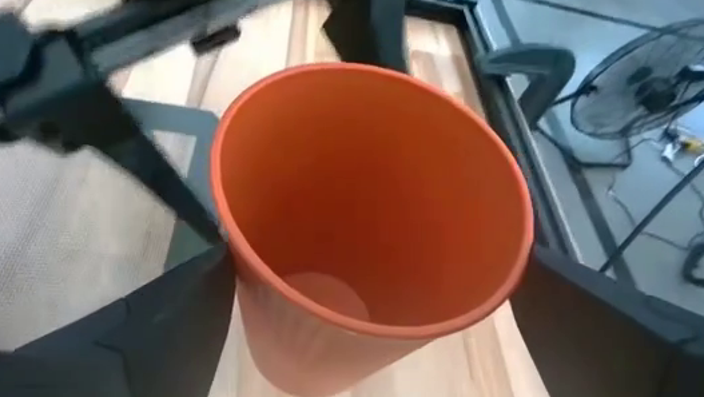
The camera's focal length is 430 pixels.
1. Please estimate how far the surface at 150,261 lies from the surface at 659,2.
3.936 m.
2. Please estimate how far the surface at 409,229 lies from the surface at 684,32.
1.755 m.
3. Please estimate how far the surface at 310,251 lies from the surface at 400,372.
0.102 m.
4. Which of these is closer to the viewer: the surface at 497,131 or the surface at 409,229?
The surface at 409,229.
